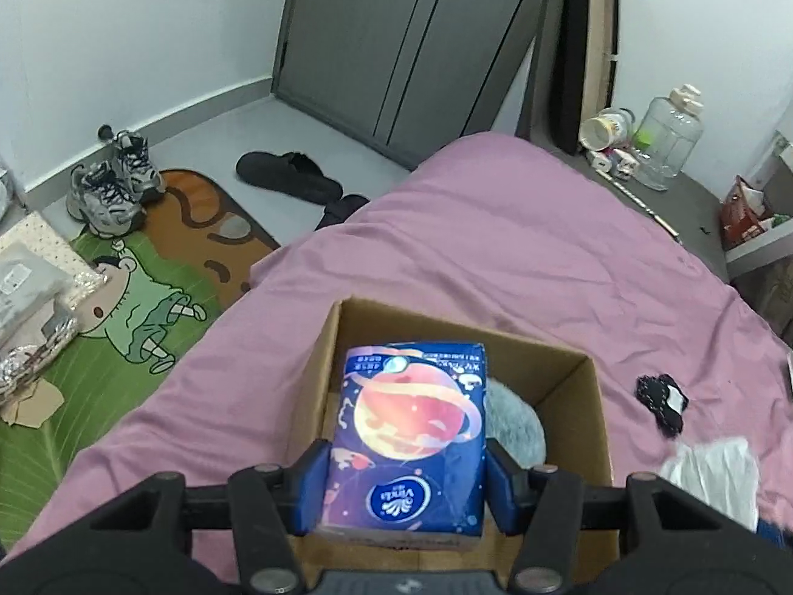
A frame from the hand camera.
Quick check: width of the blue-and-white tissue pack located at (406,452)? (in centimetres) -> 4.6
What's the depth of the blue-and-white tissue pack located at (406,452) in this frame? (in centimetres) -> 13.2
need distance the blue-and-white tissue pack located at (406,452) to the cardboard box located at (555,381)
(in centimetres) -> 16.8
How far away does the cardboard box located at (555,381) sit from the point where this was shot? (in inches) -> 10.7
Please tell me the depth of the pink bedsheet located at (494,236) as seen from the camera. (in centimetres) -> 44.1
